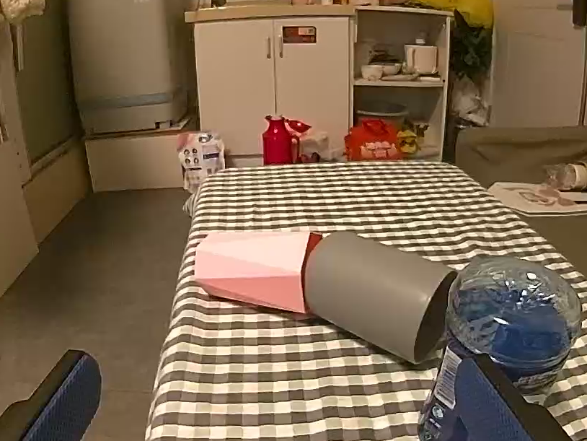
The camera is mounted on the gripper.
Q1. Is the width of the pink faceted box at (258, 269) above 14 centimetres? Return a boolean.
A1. false

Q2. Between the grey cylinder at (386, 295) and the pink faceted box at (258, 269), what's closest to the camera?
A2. grey cylinder

